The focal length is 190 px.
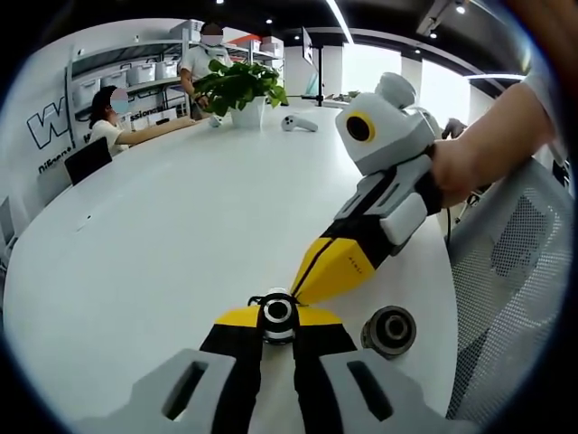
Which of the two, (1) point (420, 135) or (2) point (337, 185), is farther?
(2) point (337, 185)

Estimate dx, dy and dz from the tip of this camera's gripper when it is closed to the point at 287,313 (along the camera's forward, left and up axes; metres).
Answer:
(0.005, 0.003, -0.005)

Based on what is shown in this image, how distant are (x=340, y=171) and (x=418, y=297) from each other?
0.268 meters

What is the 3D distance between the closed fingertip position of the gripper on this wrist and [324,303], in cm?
4.4

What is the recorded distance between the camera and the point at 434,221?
0.233 m

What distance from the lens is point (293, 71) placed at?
382.6cm

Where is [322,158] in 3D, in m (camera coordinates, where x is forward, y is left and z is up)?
(0.400, -0.080, 0.136)

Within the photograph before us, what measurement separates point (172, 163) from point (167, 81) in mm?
1937

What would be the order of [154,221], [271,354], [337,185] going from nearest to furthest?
[271,354], [154,221], [337,185]

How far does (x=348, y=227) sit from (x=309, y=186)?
0.187m

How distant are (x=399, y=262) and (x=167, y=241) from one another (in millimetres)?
269

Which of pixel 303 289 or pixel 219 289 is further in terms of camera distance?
pixel 219 289

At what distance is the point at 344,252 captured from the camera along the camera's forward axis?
10.5 centimetres

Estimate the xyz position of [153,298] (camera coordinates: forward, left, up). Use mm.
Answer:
(140, 127, -75)

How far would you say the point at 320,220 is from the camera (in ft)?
0.763

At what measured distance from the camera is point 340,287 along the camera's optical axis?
0.108 metres

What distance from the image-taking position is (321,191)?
287 mm

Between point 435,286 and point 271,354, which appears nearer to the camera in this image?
point 271,354

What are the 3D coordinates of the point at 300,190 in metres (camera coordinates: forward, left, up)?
(0.289, -0.021, 0.046)

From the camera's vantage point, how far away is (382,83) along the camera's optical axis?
0.112 m

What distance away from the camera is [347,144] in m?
0.153

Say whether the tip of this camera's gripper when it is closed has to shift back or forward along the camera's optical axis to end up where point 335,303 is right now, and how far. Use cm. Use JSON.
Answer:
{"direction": "forward", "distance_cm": 3.2}

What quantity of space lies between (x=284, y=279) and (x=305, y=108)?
5.185 ft

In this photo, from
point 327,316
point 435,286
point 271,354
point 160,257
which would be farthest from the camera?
point 160,257

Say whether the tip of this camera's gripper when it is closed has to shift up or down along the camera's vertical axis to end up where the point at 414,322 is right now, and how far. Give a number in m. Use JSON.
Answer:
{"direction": "down", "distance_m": 0.019}

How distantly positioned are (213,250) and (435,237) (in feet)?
0.935

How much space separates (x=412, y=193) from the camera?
0.097 metres
